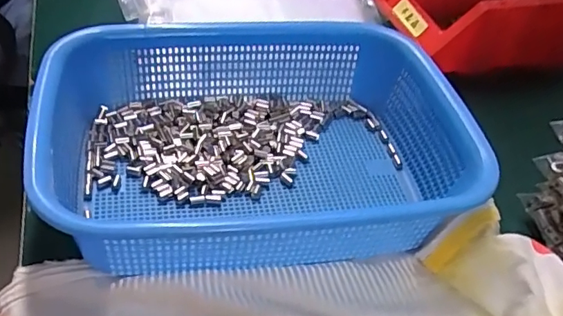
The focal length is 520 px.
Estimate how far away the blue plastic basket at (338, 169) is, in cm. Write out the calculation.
Edges: (22, 166), (498, 160)
Actual span ≈ 33.8 cm
Span in pixels = √((498 - 22)² + (166 - 160)²) = 476 px
Distance from the camera = focal length × actual span / span in pixels = 520 × 33.8 / 476 = 36.9 cm
